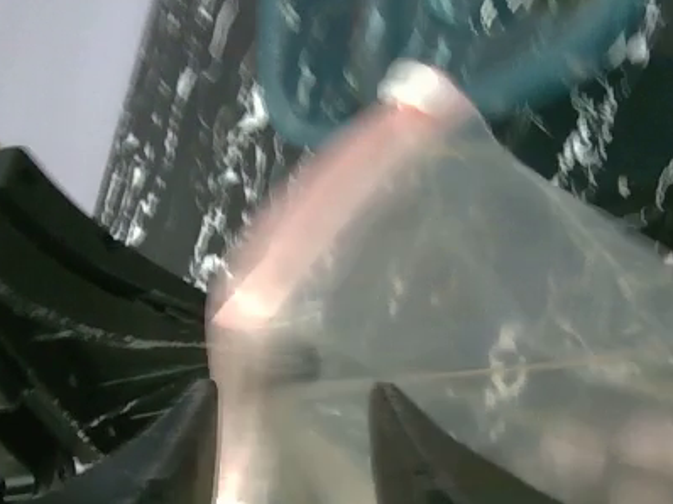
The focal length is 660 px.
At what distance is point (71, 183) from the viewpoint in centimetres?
76.5

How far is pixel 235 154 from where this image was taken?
0.582 meters

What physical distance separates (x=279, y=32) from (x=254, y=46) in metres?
0.033

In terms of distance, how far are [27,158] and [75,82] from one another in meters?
0.604

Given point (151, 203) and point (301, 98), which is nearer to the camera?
point (301, 98)

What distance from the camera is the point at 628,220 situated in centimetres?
34.7

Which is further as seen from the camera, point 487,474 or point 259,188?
point 259,188

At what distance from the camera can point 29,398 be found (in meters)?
0.189

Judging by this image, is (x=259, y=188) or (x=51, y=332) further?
(x=259, y=188)

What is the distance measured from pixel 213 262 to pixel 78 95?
0.312 meters

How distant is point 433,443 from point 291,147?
0.449 metres

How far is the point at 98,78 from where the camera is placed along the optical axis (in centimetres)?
75.8

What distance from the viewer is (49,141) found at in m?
0.740

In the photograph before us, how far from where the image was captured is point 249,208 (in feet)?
1.827

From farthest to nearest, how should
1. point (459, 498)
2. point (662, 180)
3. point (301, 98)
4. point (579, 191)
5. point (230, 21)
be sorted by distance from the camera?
point (230, 21)
point (301, 98)
point (579, 191)
point (662, 180)
point (459, 498)

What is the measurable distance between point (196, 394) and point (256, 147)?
0.452 meters

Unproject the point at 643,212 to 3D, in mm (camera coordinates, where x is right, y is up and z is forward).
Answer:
(154, 19, 343)

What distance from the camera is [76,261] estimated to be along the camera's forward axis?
7.67 inches

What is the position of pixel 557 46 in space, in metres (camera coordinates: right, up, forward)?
(0.125, 0.116, 0.393)

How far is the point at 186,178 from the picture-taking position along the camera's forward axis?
0.629 meters

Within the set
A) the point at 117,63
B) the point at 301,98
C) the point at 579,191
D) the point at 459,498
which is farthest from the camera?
the point at 117,63

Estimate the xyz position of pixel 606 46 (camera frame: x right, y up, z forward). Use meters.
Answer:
(0.145, 0.110, 0.373)

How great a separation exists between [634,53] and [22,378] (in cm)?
33.3
